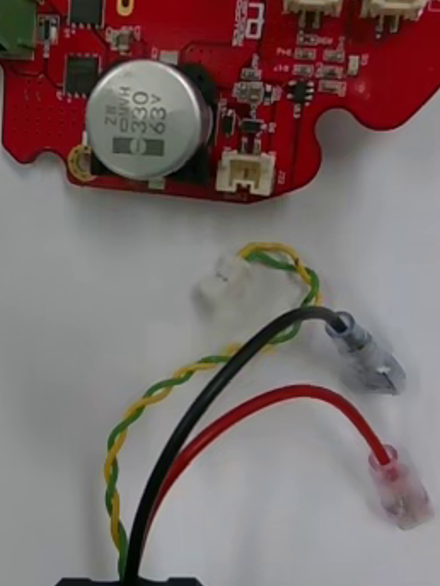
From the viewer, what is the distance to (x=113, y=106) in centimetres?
8.7

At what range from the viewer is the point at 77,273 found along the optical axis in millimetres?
117

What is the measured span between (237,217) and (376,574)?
7.6 cm

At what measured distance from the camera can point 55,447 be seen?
0.124 meters

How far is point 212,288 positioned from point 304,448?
3.5 cm

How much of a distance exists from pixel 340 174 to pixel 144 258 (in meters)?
0.036

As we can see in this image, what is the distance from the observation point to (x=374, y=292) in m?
0.122

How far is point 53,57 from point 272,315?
0.057m

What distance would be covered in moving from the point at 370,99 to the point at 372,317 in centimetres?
4.0

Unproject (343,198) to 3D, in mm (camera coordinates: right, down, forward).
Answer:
(21, -16, 117)

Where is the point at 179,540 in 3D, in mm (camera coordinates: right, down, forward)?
(-8, 48, 131)

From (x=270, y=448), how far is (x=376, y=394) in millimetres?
22

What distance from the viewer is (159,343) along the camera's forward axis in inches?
4.76

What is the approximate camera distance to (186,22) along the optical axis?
9.9 cm

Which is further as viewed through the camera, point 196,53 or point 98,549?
point 98,549

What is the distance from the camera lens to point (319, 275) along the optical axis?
0.120 meters

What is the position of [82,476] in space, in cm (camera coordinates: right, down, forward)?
(-2.6, 3.5, 12.6)

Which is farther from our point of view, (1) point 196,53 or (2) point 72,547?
(2) point 72,547

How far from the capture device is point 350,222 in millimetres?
118

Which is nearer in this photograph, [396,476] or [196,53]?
[196,53]

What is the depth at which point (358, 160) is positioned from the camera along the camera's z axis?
0.380 feet
